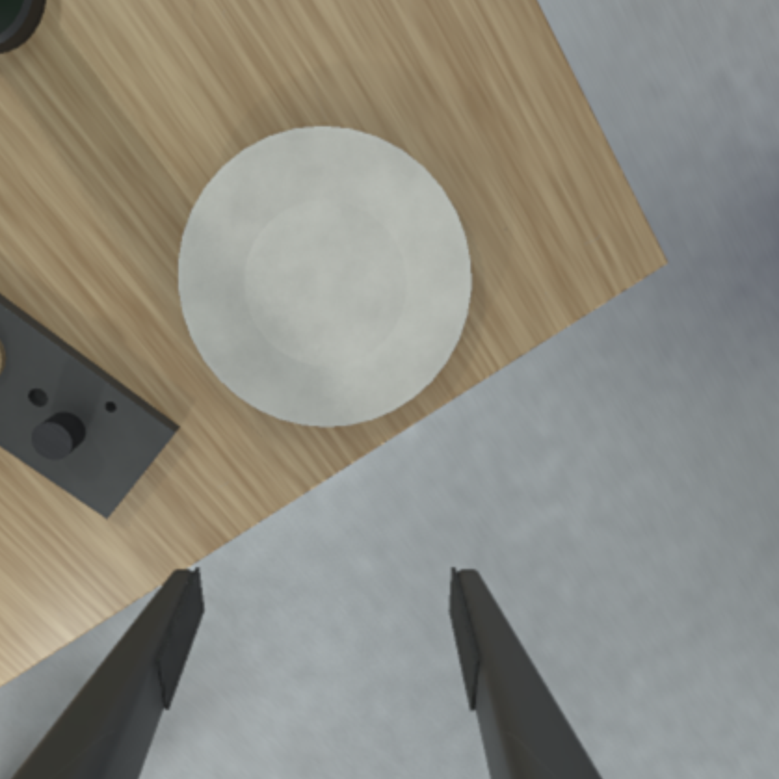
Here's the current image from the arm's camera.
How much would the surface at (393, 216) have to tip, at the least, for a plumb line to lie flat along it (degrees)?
70
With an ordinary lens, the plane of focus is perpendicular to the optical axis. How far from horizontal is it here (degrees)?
17
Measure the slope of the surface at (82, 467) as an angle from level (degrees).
0
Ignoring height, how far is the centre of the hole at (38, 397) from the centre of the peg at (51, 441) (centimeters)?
3.3
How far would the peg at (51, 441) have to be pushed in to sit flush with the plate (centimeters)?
2.5
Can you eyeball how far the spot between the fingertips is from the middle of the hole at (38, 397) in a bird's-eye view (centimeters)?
24.5
